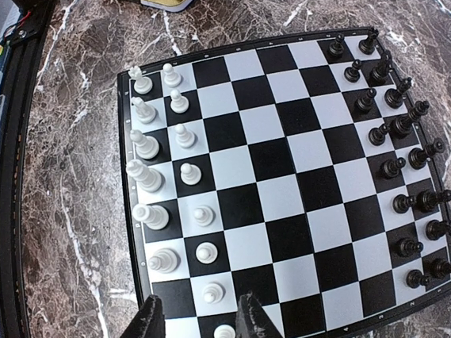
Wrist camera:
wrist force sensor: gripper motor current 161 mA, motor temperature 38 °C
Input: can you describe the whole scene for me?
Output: a chessboard sits on a brown, marble-look surface with white veins. white pieces are lined up along the left side and black ones along the right, with empty squares between them. the dark fingers of a gripper poke in at the bottom, near one of the white pieces.
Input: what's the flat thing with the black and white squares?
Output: it's a chessboard.
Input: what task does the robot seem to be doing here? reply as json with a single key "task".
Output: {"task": "picking up or placing a chess piece"}
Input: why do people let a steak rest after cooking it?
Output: resting helps the meat hold on to its juices when you cut it.
Input: what's the in-plane offset to the white pawn seen at 225,335 from the tool tip's line
Answer in cm. Format: JSON Positive means right and down.
Output: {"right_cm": 1.9, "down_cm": 9.9}
Input: Going 2.7 centimetres along the direction the fingers point: short of the white pawn seen at 225,335 still? Format: JSON
Output: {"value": true}
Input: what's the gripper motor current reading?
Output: the gripper motor current is 161 mA.
